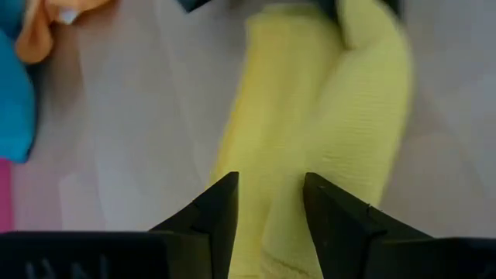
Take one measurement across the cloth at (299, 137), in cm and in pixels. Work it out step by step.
Real size ≈ 9.0 cm
Endpoints: (229, 121), (392, 160)
Size in the image = sqrt((392 - 229)^2 + (160 - 121)^2) = 168 px
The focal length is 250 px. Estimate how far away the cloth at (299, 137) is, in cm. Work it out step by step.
Depth = focal length * real size / size in the image = 250 * 9.0 / 168 = 13.4 cm
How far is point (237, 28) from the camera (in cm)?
17.9
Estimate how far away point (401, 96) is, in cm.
11.9
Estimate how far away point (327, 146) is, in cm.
11.7
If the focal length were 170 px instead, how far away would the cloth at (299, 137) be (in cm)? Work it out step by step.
Depth = focal length * real size / size in the image = 170 * 9.0 / 168 = 9.1 cm
